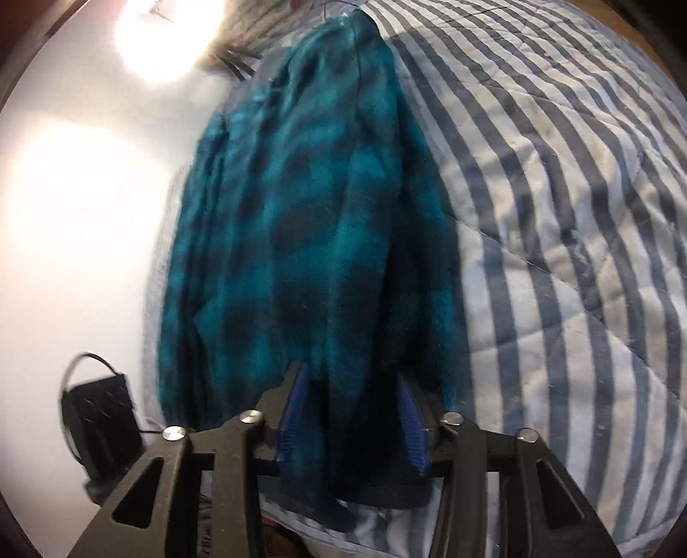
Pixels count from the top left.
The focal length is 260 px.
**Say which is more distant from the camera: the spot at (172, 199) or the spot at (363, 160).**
The spot at (172, 199)

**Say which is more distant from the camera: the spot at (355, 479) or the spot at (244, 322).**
The spot at (244, 322)

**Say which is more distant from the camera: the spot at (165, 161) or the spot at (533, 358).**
The spot at (165, 161)

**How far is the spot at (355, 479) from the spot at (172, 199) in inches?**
30.5 inches

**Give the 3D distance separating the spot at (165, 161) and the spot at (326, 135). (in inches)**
32.6 inches

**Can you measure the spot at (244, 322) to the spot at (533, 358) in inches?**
7.5 inches

